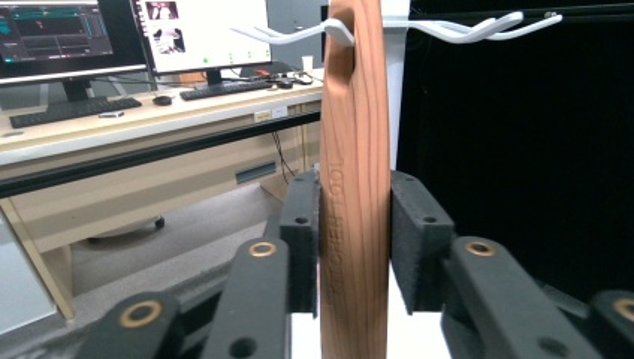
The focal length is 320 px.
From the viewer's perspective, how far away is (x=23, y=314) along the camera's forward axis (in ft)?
3.795

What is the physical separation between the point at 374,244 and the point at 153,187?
54.49 inches

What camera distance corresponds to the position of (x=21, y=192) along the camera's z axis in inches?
31.90

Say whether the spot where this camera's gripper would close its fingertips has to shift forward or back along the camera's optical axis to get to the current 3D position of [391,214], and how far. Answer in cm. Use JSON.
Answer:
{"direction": "back", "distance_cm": 1.7}

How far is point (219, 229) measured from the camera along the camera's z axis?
5.775ft

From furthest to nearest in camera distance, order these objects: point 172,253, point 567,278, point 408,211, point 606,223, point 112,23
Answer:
point 172,253 > point 112,23 > point 567,278 > point 606,223 > point 408,211

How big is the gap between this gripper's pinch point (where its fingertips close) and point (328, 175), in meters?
0.021

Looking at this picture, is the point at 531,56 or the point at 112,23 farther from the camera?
the point at 112,23

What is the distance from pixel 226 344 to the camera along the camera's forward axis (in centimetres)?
4.7

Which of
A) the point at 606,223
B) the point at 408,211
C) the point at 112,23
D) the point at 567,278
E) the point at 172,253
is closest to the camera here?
the point at 408,211

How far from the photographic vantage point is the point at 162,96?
1430 mm

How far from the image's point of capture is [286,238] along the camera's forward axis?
77 mm

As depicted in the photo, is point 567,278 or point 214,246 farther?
point 214,246

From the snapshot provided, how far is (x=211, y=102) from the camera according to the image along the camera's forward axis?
1400mm

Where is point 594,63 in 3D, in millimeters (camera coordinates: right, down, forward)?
(713, -295, 821)

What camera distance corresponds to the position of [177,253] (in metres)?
1.594

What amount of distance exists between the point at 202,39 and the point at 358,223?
1.659m

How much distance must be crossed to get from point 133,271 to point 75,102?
796mm

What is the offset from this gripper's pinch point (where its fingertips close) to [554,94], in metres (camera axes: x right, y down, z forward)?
(0.666, -0.245, 0.798)

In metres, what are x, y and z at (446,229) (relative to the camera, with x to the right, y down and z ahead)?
(0.031, 0.012, 0.075)

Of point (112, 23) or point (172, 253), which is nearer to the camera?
point (112, 23)

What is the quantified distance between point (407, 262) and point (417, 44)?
1305mm

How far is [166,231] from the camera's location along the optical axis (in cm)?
177.0

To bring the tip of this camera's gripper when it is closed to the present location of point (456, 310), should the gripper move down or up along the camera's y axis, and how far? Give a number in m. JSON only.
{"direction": "down", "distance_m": 0.022}

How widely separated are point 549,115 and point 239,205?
1585 mm

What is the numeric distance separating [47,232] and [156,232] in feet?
2.066

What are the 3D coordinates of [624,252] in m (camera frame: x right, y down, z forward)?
(0.848, 0.201, 0.884)
